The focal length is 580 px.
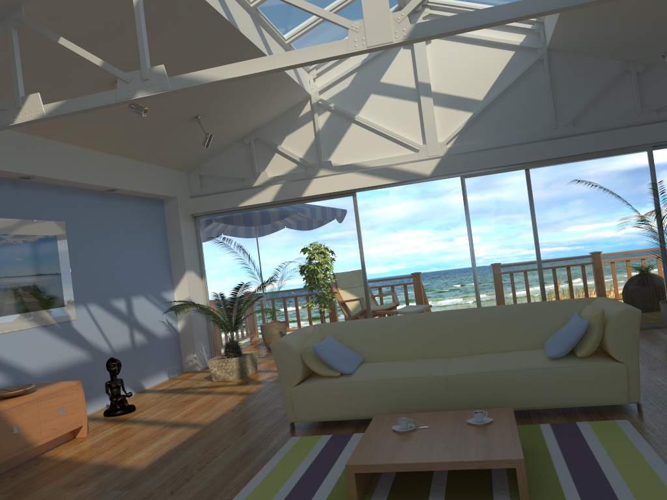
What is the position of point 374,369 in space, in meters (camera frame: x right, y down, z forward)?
(0.29, 0.85, 4.09)

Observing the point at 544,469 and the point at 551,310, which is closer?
the point at 544,469

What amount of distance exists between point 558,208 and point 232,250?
13.2ft

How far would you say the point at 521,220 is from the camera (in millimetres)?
6645

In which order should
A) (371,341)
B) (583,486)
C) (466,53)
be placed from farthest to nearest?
(466,53) → (371,341) → (583,486)

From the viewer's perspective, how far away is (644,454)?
287 centimetres

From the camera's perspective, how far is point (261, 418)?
455 cm

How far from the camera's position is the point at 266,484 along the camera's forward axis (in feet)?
10.2

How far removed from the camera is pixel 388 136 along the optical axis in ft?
23.1

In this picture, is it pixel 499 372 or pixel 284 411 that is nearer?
pixel 499 372

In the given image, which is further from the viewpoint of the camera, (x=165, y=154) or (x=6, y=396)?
(x=165, y=154)

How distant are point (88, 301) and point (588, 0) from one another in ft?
16.3

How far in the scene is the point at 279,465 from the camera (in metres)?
3.38

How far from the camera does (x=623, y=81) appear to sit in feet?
21.0

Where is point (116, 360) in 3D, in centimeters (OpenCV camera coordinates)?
(-203, 103, 540)

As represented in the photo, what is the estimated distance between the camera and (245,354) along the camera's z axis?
6615mm

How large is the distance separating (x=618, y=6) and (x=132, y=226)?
5382 mm

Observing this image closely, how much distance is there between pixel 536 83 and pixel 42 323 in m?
5.72

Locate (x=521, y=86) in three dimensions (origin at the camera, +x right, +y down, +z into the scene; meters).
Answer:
(2.16, -1.88, 6.65)

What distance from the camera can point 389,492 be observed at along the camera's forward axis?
9.18ft

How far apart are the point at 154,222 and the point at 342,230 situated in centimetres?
231

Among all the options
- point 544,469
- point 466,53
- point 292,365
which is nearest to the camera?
point 544,469

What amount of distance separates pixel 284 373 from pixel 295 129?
4.03 m
